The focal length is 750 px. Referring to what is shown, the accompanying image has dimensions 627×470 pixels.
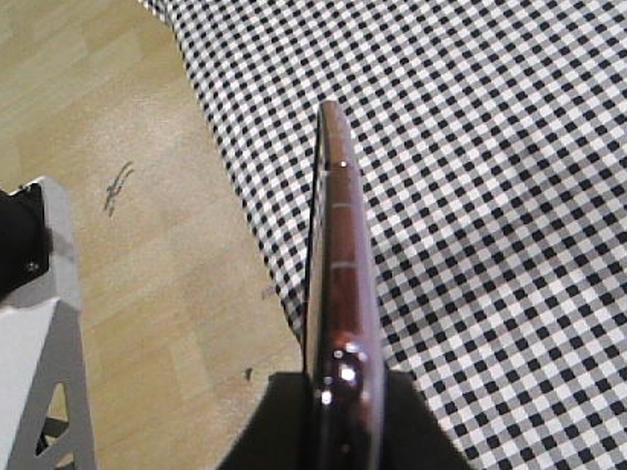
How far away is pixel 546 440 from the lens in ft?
2.003

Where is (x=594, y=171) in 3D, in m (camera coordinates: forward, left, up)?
(0.695, -0.260, 0.058)

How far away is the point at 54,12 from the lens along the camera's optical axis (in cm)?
211.1

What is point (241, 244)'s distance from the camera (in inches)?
60.49

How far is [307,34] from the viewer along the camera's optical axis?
3.119ft

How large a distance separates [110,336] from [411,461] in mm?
1563

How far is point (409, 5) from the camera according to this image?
899mm

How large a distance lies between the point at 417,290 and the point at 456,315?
0.048m

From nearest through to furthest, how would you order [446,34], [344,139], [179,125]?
[344,139], [446,34], [179,125]

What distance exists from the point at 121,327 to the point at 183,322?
151 millimetres

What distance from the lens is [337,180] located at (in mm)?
145

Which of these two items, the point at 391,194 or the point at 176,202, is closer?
the point at 391,194

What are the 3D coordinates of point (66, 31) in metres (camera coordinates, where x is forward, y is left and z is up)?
(2.060, 0.656, 0.542)

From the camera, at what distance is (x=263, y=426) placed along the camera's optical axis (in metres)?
0.096

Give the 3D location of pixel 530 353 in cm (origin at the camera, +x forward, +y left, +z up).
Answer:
(64.9, -18.7, -10.2)

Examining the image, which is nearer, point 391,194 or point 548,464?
point 548,464

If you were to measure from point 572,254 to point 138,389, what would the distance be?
41.20 inches

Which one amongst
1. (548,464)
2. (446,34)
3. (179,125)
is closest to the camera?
(548,464)

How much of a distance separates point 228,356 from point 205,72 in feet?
1.997

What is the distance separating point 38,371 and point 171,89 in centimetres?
136.8

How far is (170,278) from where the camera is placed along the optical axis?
1581 mm

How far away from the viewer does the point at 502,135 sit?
0.755m

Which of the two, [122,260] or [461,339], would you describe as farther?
[122,260]
